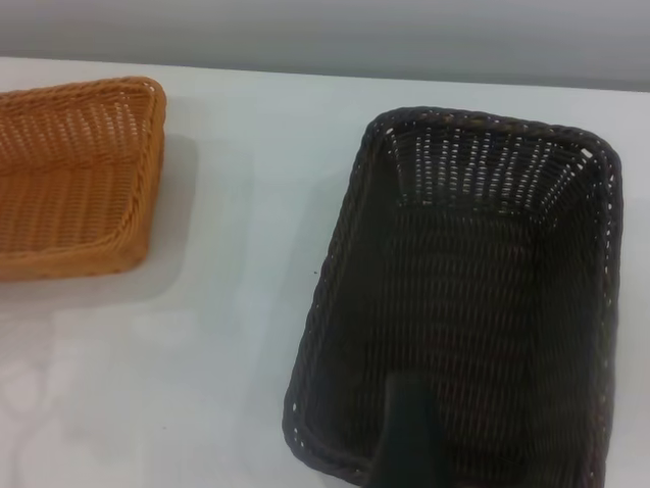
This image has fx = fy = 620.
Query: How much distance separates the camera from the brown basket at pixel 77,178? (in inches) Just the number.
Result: 25.5
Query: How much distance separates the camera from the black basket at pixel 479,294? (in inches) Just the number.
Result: 20.6
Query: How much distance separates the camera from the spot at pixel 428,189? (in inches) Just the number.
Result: 22.5
